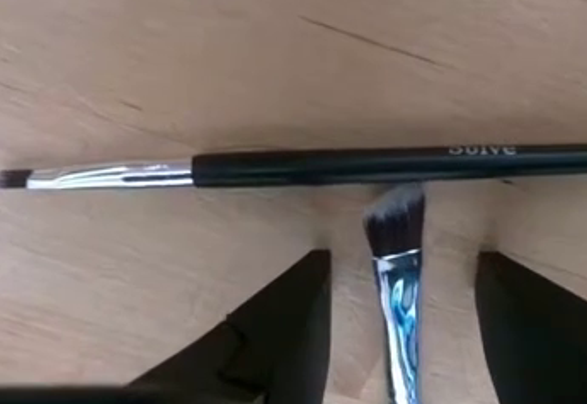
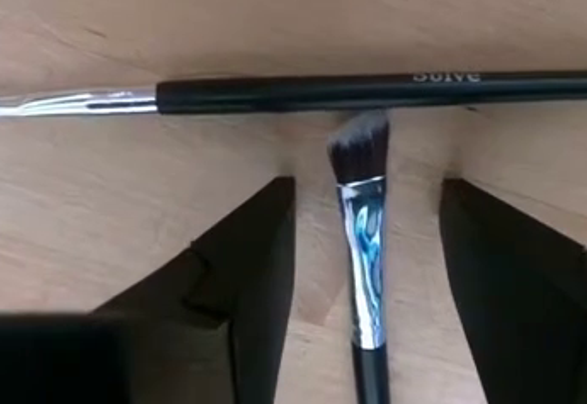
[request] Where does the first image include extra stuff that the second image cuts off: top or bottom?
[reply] top
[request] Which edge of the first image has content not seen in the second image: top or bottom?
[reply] top
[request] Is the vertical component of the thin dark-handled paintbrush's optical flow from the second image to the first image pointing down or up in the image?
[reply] down
